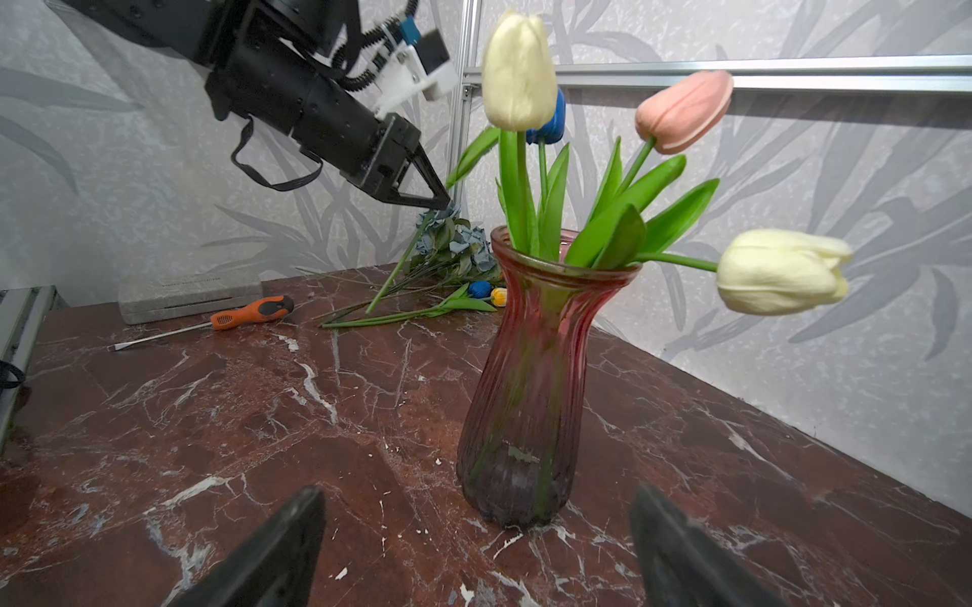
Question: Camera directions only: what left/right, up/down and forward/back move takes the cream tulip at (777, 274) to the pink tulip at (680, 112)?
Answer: 0.6 inches left, 3.3 inches up, 1.6 inches forward

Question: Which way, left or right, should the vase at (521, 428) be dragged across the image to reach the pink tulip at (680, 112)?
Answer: right

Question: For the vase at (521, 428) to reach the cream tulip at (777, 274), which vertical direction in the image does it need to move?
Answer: up

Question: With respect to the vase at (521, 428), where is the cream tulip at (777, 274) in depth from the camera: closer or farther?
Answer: closer

